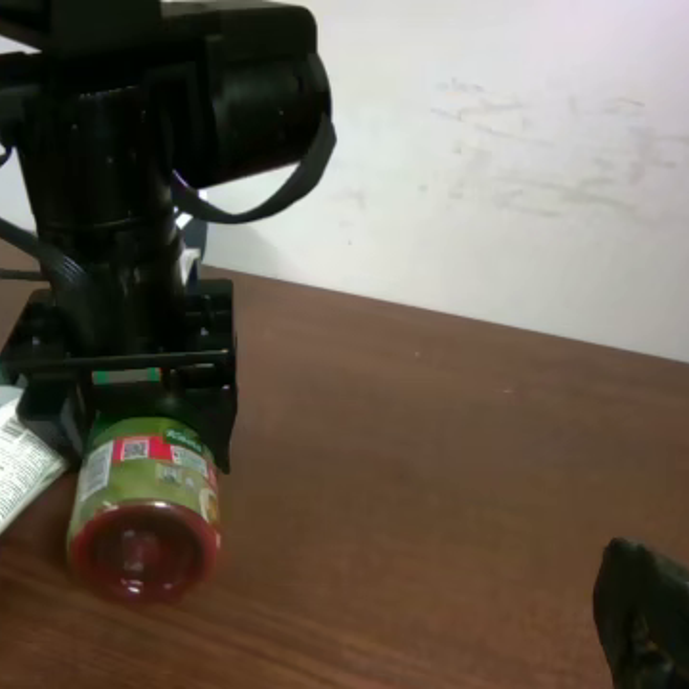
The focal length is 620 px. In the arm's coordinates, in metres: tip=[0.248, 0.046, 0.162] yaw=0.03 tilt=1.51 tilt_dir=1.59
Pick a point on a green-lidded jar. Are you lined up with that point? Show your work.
Green-lidded jar: at (144, 542)
Where the gripper would land if lowered straight down: below the image
Offset right in the image ~ -0.040 m
Offset up in the image ~ 0.108 m
Image right, in the arm's axes = (cos(yaw), sin(yaw)) = (cos(0.03), sin(0.03)) = (1.000, 0.030)
Image up, in the arm's axes = (-sin(yaw), cos(yaw)) = (-0.030, 1.000)
Move = offset right * image right + offset up * image up = -0.040 * (1.000, 0.030) + 0.108 * (-0.030, 1.000) = (-0.043, 0.107) m
Goal = tip + move = (0.248, 0.046) + (-0.043, 0.107) = (0.205, 0.153) m
Distance to move = sqrt((-0.043)**2 + 0.107**2) = 0.115 m
Lined up (within 0.02 m)? 0.115 >= 0.02, so no
